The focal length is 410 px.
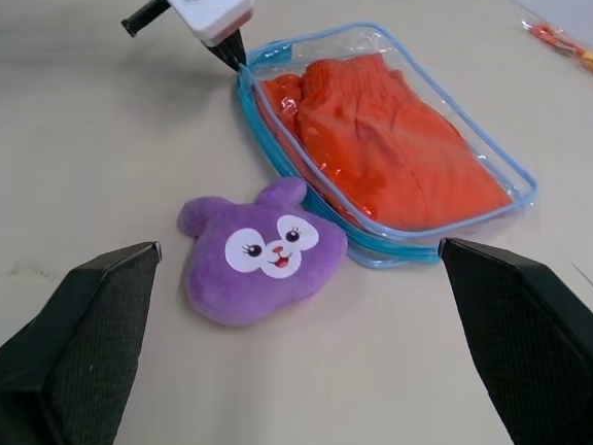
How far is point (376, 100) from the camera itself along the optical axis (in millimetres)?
346

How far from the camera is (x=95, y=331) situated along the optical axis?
0.065 m

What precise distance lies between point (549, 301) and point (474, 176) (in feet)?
0.850

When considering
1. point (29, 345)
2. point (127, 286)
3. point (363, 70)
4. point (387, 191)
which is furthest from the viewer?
point (363, 70)

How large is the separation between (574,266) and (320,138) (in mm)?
216

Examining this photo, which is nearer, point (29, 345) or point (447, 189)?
point (29, 345)

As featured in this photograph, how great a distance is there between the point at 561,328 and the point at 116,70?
37.5 cm

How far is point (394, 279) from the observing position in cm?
26.4

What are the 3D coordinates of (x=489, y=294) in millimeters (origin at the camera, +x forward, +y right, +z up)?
(80, 38, -14)

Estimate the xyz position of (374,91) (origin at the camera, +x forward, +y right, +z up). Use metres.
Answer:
(0.353, 0.068, 0.114)

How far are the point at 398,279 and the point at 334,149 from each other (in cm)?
10.1

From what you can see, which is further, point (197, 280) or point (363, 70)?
point (363, 70)

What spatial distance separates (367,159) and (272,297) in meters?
0.137

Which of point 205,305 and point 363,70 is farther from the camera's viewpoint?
point 363,70

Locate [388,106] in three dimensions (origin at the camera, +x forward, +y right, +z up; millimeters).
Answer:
(346, 78, 98)

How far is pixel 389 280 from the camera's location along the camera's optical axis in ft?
0.861

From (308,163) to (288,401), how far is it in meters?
0.150

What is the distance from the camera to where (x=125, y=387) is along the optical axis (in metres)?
0.077

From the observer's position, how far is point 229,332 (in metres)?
0.224

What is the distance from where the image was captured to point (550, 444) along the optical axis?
64mm

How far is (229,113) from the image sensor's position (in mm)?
338

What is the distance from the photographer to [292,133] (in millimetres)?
303

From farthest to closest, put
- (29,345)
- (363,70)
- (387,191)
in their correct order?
1. (363,70)
2. (387,191)
3. (29,345)
